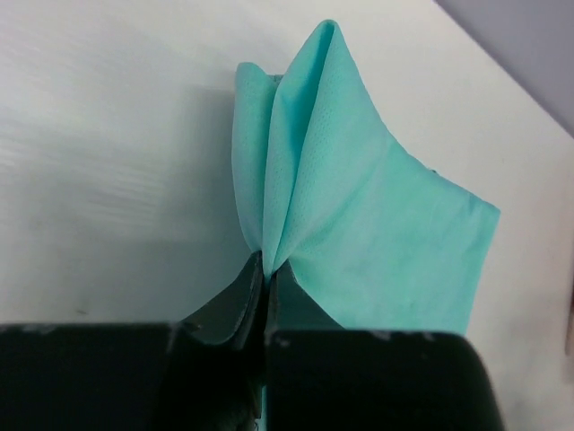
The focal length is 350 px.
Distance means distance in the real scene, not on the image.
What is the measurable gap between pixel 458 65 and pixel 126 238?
1.067 ft

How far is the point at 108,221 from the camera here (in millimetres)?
174

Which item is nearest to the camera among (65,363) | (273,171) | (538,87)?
(65,363)

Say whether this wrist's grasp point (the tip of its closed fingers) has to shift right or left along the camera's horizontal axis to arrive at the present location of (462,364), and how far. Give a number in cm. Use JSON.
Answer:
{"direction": "right", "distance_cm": 2.1}

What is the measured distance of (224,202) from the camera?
0.680 ft

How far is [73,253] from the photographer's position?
16.6 centimetres

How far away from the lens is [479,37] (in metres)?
0.325

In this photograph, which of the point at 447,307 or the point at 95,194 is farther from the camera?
the point at 447,307

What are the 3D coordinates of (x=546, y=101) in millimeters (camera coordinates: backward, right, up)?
(-406, 304, 138)

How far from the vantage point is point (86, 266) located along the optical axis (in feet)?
0.556

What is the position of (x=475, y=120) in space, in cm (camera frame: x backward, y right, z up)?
(-35.0, 19.1, 9.9)

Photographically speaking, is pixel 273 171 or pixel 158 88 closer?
pixel 273 171

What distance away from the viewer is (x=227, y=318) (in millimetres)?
80

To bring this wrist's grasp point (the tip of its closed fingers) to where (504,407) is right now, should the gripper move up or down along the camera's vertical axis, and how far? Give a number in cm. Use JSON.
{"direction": "down", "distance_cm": 21.0}

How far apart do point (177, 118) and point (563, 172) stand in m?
0.529

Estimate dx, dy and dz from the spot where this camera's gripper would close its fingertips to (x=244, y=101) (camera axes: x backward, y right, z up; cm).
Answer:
(-1.6, -1.4, 7.3)

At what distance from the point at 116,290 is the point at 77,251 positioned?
27 millimetres

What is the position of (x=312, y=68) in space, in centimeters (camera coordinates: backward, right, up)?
(-16.8, 1.3, 7.2)

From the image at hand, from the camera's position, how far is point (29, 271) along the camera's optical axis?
157mm

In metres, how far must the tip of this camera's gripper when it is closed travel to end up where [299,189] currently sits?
0.032

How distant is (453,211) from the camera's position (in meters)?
0.321

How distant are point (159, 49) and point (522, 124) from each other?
0.409m

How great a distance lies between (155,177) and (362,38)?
7.27 inches

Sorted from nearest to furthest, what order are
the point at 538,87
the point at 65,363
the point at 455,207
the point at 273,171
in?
the point at 65,363, the point at 273,171, the point at 455,207, the point at 538,87

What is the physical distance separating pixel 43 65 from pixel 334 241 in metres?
0.180

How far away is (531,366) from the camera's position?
460mm

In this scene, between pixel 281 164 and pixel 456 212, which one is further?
pixel 456 212
